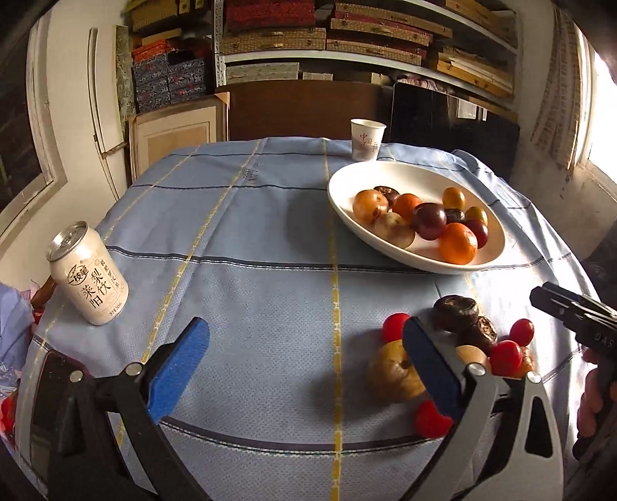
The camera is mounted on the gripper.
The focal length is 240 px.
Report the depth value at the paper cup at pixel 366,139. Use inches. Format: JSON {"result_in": 16.3}
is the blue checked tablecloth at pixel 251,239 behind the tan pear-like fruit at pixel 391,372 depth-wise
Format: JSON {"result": true}
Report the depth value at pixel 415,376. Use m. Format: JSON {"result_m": 0.124}
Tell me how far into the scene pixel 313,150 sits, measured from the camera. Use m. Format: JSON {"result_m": 0.496}
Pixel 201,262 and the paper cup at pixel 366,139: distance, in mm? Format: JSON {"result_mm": 374}
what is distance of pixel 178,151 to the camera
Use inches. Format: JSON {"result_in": 19.8}
